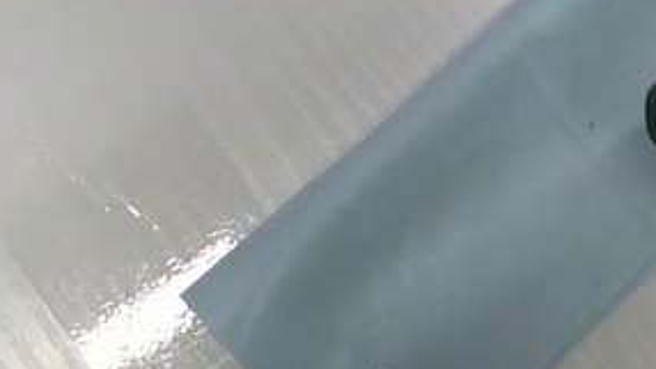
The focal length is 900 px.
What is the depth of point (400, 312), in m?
0.197
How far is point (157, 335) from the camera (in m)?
0.188
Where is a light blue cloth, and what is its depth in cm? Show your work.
Pixel: (505, 207)
Endpoints: (412, 100), (604, 316)
Size in the image = √((604 − 412)² + (316 − 100)²) = 289 px
Actual size ≈ 6.5 cm
Distance = focal length × actual size / size in the image = 900 × 6.5 / 289 = 20.2 cm
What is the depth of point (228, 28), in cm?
19.4
